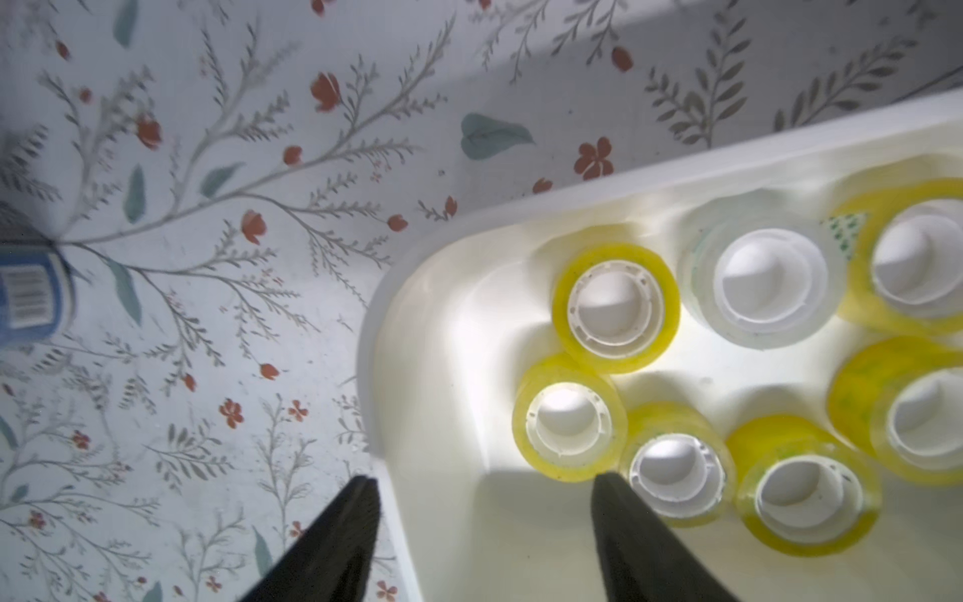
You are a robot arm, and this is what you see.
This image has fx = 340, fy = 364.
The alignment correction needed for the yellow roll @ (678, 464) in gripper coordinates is 0.092 m right and 0.047 m down.
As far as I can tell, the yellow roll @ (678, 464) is 0.157 m from the camera.
